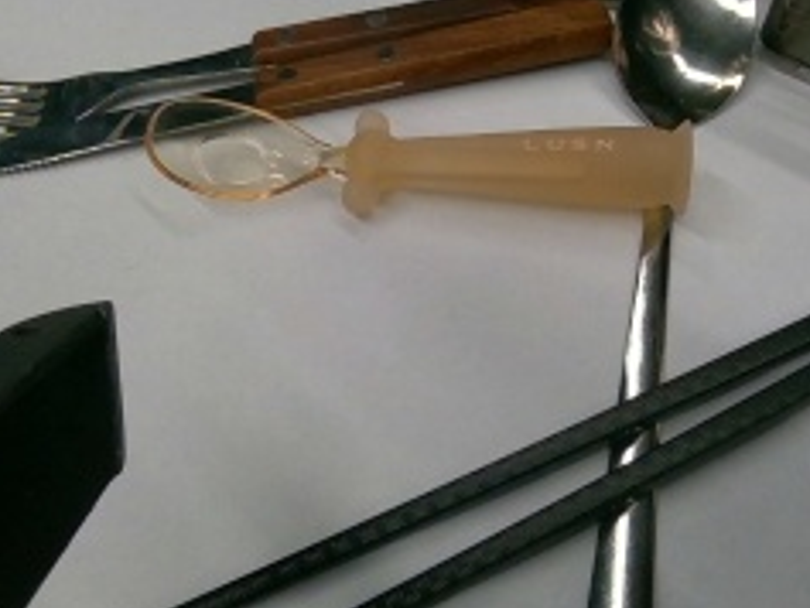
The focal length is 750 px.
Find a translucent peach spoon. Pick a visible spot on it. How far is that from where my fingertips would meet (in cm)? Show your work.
Where the fingertips would meet: at (451, 316), depth: about 11.2 cm
Translucent peach spoon: at (223, 148), depth: about 19.7 cm
Forward = object depth - fingertip depth = 19.7 - 11.2 = 8.5 cm
Right of the fingertips: about -5.3 cm
Down from the fingertips: about -4.0 cm
Distance = sqrt(forward^2 + right^2 + down^2) = sqrt(8.5^2 + (-5.3)^2 + (-4.0)^2) = 10.8 cm
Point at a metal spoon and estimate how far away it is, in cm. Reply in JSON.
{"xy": [688, 8], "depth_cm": 18.8}
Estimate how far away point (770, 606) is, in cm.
11.9
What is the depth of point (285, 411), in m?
0.149
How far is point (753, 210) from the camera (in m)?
0.169
